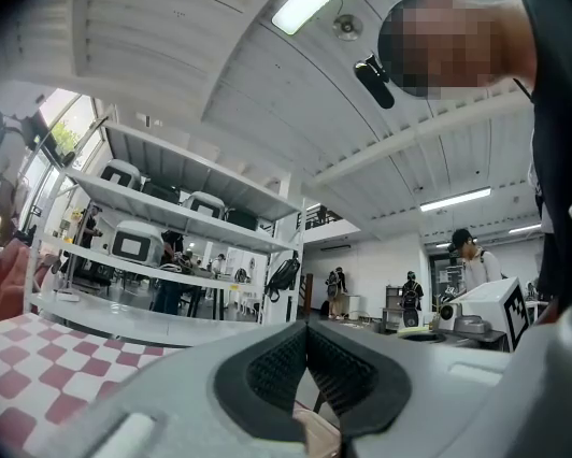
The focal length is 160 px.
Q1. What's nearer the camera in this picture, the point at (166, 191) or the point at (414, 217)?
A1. It looks like the point at (166, 191) is nearer.

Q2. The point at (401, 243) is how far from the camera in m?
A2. Approximately 4.20 metres.

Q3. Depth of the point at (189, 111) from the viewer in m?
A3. Roughly 1.71 metres.

